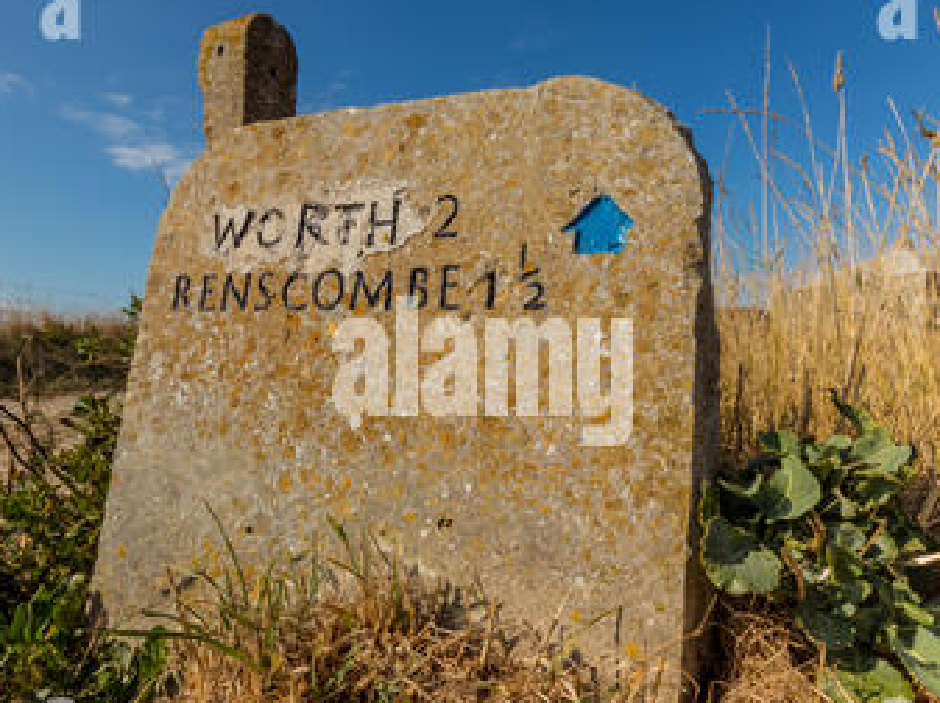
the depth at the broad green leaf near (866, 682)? Roughly 69.5 centimeters.
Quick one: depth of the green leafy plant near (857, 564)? 68.3 centimeters or so.
